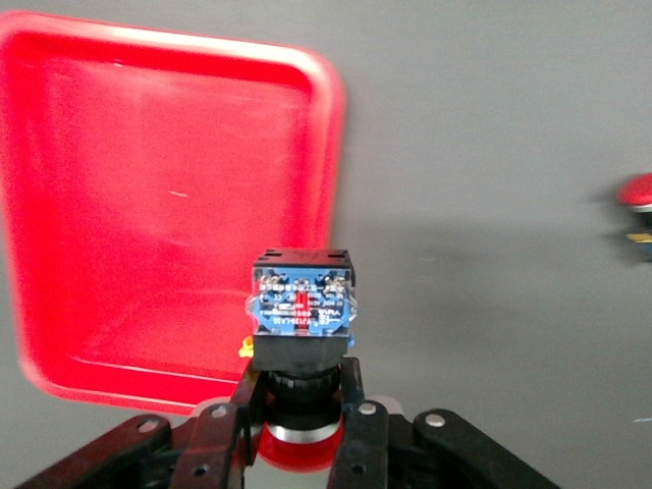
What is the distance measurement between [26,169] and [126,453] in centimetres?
32.6

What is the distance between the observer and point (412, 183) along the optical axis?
0.331 metres

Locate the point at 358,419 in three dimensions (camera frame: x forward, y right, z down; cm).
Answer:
(11.4, 0.8, 4.9)

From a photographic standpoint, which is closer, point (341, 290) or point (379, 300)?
point (341, 290)

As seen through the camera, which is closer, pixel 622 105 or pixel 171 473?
pixel 171 473

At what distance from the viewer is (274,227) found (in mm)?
345

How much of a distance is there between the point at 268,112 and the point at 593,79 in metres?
0.253

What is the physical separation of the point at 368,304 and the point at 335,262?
23.6 centimetres

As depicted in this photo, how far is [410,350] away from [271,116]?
24.7 centimetres

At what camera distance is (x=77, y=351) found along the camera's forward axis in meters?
0.394

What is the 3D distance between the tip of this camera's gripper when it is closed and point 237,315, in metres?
0.222

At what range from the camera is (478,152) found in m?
0.320

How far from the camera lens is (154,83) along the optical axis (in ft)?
1.028

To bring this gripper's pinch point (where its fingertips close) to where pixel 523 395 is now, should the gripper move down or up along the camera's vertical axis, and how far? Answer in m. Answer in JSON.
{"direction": "down", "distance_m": 0.083}

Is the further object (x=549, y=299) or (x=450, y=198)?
(x=549, y=299)

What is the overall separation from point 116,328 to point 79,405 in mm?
111

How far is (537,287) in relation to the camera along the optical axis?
0.354 m

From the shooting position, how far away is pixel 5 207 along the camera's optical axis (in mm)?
330

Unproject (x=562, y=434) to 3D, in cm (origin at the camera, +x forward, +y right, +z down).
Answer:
(40.0, 23.9, 19.0)

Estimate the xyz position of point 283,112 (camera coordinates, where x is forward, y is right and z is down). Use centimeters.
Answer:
(31.5, -3.6, -10.9)

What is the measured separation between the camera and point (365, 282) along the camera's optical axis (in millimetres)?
359

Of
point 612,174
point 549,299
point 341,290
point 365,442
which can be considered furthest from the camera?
point 549,299

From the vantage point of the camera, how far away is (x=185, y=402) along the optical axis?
1.248ft

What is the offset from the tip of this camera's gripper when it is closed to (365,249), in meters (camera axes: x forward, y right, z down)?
(0.185, 0.042, -0.062)

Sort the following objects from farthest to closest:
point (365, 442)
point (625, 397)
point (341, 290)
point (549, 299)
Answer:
point (625, 397) > point (549, 299) > point (341, 290) > point (365, 442)

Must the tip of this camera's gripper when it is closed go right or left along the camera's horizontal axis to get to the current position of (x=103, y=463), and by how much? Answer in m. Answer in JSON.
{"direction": "left", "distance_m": 0.044}

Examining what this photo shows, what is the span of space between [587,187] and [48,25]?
0.438m
